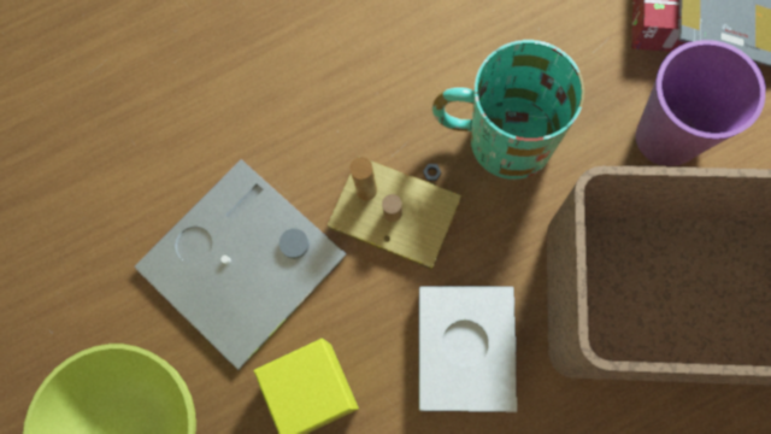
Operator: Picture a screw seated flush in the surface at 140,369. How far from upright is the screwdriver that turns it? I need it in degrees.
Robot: around 53°
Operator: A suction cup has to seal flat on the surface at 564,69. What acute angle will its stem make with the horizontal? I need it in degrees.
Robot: around 1°
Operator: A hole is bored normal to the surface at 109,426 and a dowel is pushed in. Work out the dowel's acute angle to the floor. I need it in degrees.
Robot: around 89°
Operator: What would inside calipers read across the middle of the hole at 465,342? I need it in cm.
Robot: around 3.6 centimetres
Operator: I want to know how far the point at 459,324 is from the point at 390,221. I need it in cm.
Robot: around 9.8 centimetres
